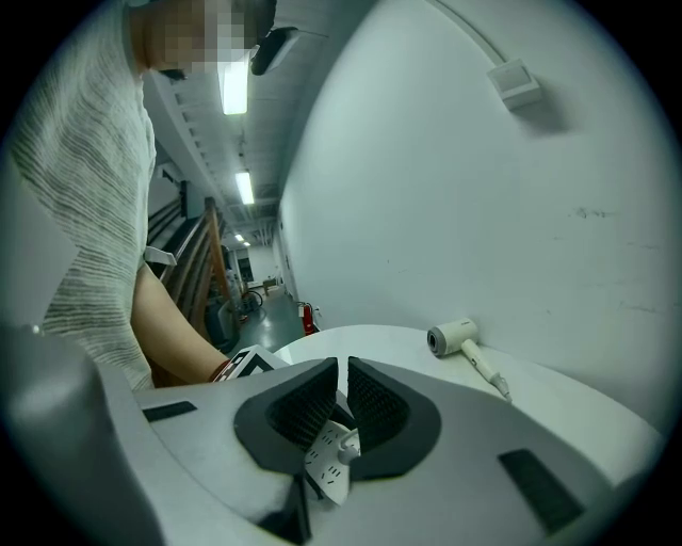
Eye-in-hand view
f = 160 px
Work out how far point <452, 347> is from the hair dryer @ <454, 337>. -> 0.9 inches
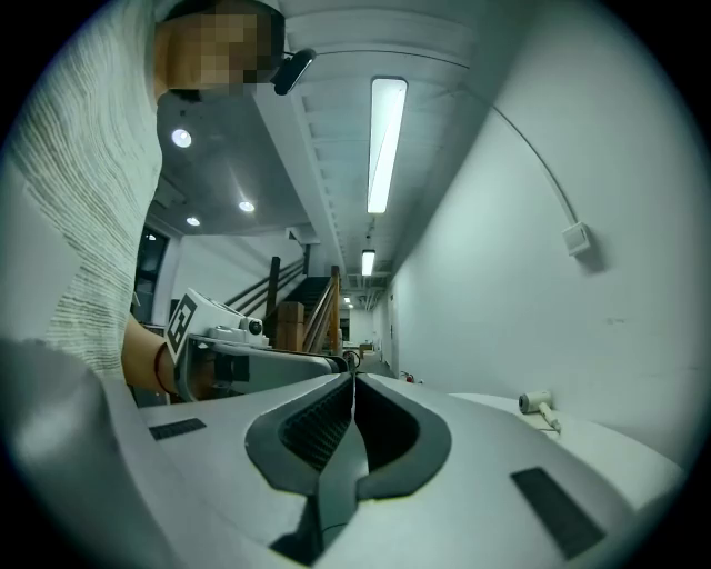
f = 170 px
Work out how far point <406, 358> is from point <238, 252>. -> 128.1 inches
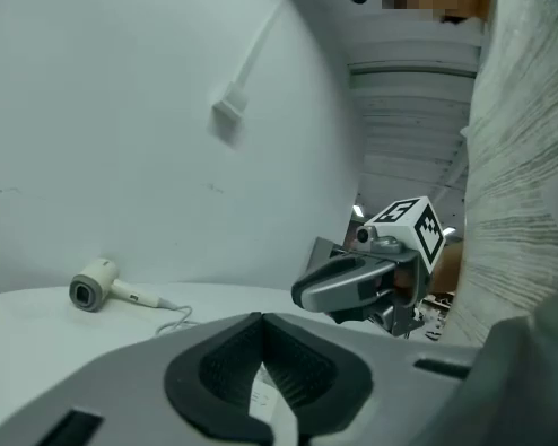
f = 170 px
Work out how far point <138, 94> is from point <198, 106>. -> 6.4 inches
